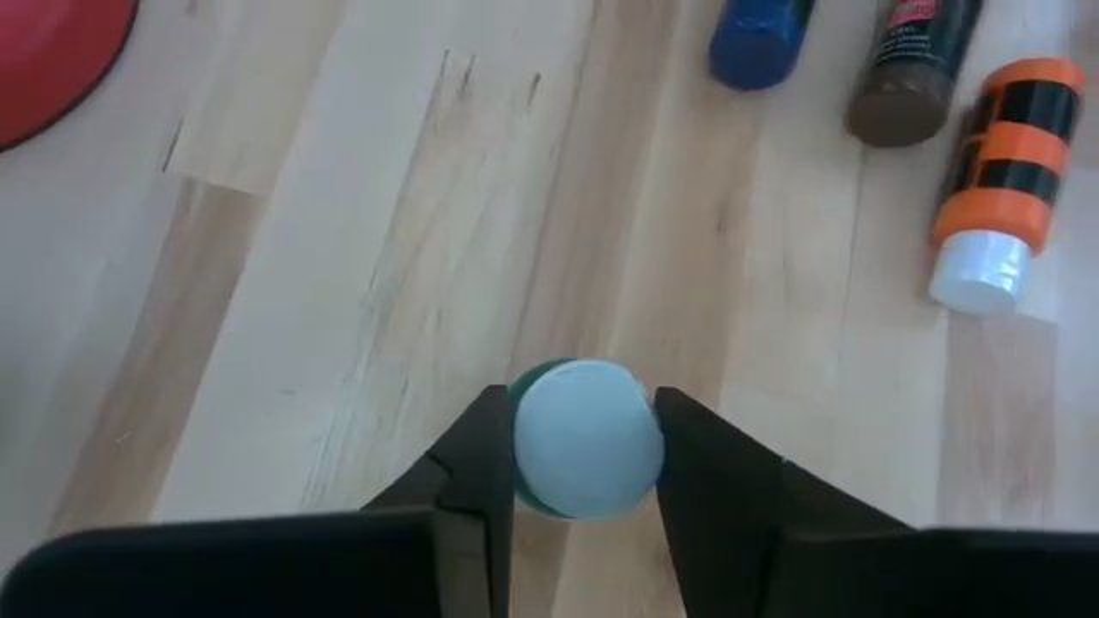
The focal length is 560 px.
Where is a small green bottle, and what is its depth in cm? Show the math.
Position in the image: (584, 440)
Opposite edges: (580, 359), (594, 519)
Apparent size = sqrt((594 - 580)^2 + (519 - 359)^2) = 161 px
Physical size: about 2.7 cm
Depth = focal length * physical size / apparent size = 560 * 2.7 / 161 = 9.4 cm
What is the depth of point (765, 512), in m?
0.062
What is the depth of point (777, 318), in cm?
21.1
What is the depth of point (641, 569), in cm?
18.7
